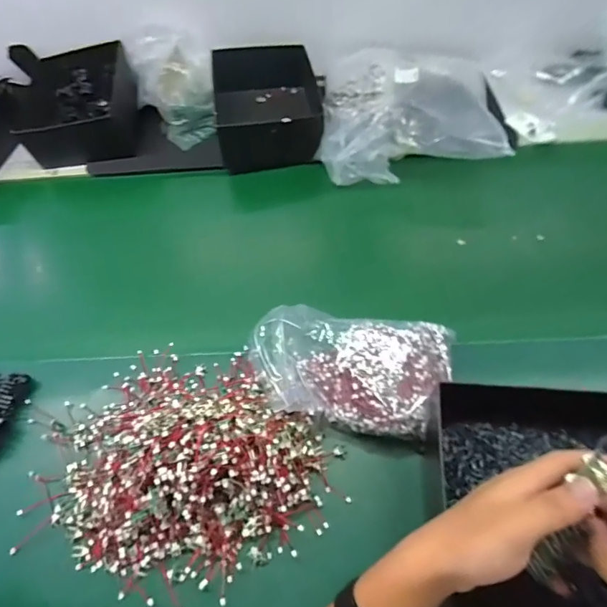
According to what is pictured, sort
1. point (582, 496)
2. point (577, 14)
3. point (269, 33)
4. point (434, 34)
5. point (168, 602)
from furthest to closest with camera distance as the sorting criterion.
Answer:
1. point (269, 33)
2. point (434, 34)
3. point (577, 14)
4. point (168, 602)
5. point (582, 496)

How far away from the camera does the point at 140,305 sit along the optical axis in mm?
1011

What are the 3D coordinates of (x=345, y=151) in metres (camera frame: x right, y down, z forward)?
(0.067, -0.244, 0.690)

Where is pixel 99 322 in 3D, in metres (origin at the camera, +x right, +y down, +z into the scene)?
(-0.474, 0.043, 0.999)

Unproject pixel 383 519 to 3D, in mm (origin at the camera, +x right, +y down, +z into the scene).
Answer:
(82, 219, 436)

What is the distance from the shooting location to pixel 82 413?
1.683 feet

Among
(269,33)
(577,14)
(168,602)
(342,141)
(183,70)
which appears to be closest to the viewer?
(168,602)

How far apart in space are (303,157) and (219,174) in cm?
20.0

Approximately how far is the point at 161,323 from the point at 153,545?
2.214ft

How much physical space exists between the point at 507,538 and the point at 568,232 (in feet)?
2.345

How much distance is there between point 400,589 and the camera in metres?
0.293

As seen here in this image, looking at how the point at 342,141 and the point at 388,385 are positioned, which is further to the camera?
the point at 342,141

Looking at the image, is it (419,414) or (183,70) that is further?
(183,70)

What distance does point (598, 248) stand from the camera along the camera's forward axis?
740 millimetres

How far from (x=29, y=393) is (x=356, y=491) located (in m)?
0.417

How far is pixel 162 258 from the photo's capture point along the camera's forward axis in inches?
38.74

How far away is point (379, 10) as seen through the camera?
1.291 meters

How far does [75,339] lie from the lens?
0.982m

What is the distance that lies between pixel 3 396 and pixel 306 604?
0.411 metres

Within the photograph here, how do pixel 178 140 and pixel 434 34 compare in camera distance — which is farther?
pixel 434 34

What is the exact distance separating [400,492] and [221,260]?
672mm

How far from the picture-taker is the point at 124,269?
3.227 feet

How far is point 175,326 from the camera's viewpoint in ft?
3.404
